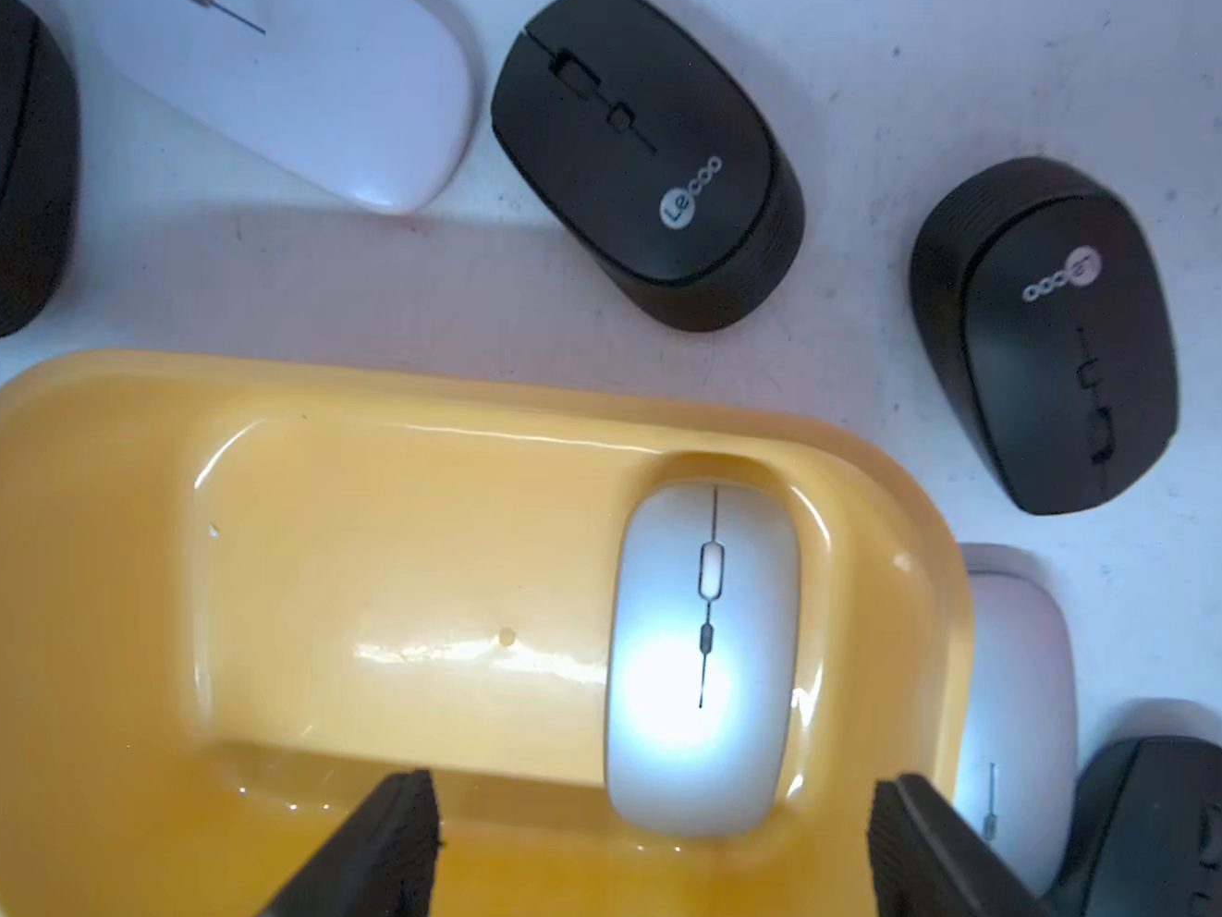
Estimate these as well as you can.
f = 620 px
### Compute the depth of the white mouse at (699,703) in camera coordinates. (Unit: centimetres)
approximately 18.7 cm

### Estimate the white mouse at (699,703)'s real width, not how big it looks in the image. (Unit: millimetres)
approximately 56 mm

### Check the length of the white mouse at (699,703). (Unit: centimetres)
approximately 10.9 cm

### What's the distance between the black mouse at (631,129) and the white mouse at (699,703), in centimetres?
approximately 15.3 cm

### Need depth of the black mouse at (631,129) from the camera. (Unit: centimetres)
approximately 16.5 cm

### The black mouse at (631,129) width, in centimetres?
approximately 5.7 cm

